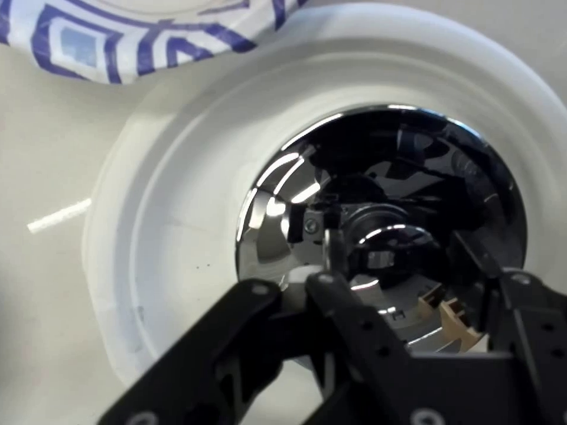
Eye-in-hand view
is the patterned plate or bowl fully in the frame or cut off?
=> cut off at the top
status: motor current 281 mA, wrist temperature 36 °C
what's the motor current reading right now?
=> the motor current is 281 mA.
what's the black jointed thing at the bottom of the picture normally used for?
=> gripping and picking things up
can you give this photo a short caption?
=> robot gripper over a shiny round object
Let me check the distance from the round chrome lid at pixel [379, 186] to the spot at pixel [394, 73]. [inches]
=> roughly 1.8 in
